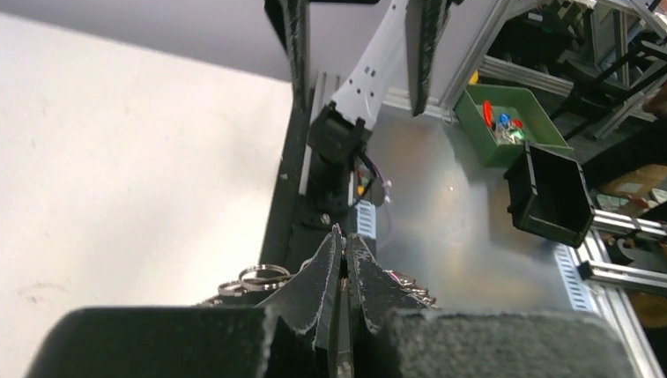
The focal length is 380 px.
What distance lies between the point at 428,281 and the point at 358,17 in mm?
503

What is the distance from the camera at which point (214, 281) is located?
0.490 meters

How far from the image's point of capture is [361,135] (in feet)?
1.736

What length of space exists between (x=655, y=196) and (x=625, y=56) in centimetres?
121.6

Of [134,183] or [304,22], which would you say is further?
[134,183]

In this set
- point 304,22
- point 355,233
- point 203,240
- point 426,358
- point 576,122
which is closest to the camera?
point 426,358

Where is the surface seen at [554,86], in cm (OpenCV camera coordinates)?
(128.3, -59.3, 214.7)

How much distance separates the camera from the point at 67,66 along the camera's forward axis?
668mm

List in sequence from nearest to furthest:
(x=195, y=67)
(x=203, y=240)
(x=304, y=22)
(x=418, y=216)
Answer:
(x=304, y=22), (x=203, y=240), (x=418, y=216), (x=195, y=67)

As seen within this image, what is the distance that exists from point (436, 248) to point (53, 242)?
525mm

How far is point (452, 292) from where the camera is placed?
56.2 centimetres

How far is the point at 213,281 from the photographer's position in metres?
0.490

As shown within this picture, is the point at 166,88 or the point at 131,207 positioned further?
the point at 166,88

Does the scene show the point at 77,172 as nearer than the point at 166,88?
Yes

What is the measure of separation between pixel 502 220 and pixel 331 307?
68.0 centimetres

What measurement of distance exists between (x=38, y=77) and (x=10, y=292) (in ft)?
1.251

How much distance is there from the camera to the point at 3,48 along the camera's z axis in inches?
25.90

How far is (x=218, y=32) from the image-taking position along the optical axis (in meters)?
0.762

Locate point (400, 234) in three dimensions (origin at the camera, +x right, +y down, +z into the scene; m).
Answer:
(0.108, 0.073, 0.606)

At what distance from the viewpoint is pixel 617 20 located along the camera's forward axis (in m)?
1.887

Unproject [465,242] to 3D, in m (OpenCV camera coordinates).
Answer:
(0.222, 0.090, 0.628)

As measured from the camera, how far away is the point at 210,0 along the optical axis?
0.716 m

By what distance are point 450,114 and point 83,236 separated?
0.710 meters
